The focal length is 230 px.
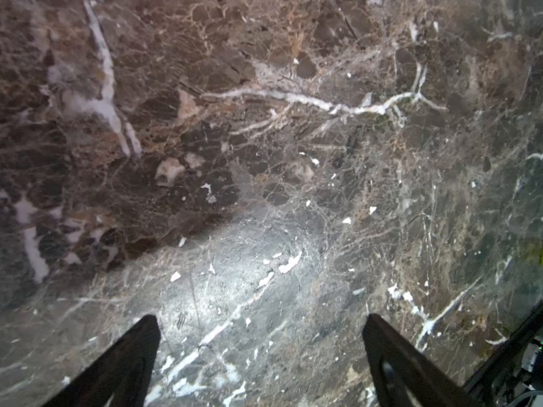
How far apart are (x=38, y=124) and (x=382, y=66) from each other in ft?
0.715

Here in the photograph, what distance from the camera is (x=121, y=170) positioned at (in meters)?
0.114

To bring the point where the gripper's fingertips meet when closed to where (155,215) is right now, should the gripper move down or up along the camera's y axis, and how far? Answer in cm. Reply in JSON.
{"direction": "up", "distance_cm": 4.2}

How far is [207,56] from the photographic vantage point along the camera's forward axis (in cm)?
12.4

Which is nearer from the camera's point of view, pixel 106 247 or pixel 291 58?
pixel 106 247

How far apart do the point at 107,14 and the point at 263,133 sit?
9.3 centimetres

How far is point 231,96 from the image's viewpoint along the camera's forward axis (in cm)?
13.3

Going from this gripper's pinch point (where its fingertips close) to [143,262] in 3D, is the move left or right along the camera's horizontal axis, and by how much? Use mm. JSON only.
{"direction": "left", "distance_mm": 66}

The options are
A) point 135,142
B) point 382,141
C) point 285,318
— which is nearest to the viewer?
point 135,142

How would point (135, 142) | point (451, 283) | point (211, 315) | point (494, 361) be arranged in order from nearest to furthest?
point (135, 142), point (211, 315), point (451, 283), point (494, 361)

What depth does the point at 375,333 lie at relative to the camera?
0.301 feet

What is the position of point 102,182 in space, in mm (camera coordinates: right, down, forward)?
(-85, -10, 111)

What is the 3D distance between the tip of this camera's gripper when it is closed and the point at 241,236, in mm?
60

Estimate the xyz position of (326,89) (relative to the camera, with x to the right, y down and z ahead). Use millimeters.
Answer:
(38, -74, 160)

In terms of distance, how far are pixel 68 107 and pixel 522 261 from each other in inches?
19.27

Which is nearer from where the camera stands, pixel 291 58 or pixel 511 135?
pixel 291 58

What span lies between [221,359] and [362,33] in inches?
9.22

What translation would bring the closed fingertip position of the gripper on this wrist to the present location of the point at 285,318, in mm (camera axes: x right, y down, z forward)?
(14, 30, 73)

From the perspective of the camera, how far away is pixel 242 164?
0.462ft

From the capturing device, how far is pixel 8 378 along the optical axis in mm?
105

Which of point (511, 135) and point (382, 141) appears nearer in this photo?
point (382, 141)

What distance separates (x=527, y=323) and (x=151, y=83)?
530 mm

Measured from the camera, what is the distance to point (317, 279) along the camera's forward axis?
17.8 centimetres

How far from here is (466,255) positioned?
263mm

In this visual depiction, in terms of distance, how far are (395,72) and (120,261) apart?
0.754ft

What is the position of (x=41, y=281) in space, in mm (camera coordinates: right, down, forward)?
(-111, 35, 106)

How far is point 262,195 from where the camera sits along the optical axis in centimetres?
14.9
